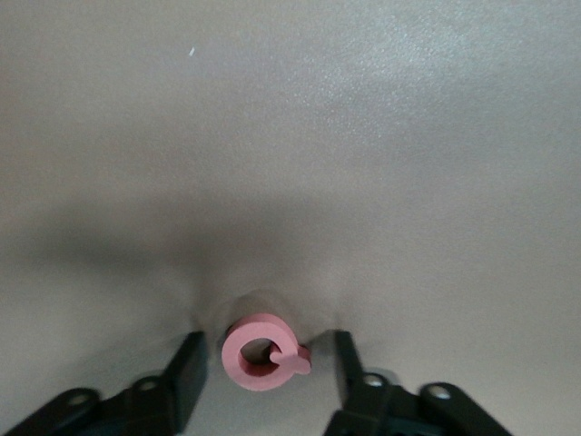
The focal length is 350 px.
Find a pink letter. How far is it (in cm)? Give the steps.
Location: (231, 359)
Edge pixels: (224, 369), (295, 337)
Size in the image = √((295 - 224)² + (369 - 337)²) = 78 px
True size ≈ 3.4 cm
Depth = focal length · true size / size in the image = 350 · 3.4 / 78 = 15.3 cm
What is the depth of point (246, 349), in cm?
15.7
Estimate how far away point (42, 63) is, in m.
0.13
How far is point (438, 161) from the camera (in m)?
0.14
